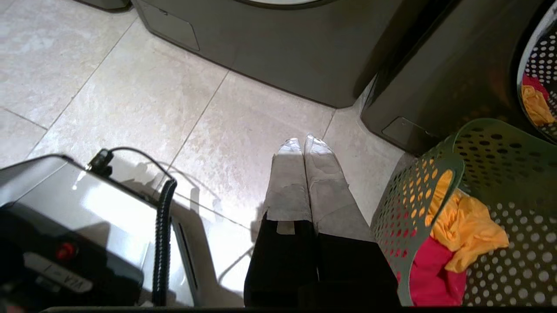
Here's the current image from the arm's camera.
Input: How much larger is the depth of the tiled floor located at x=152, y=96 than that of the mustard garment located at x=468, y=228? Answer in cm.
Output: ~19.7 cm
Input: Looking at this photo, what's the depth of pixel x=45, y=160? Answer in cm.
Output: ~47.1 cm
Input: How far does the camera sit from pixel x=477, y=248? Answer in cm.
Output: ~58.8 cm
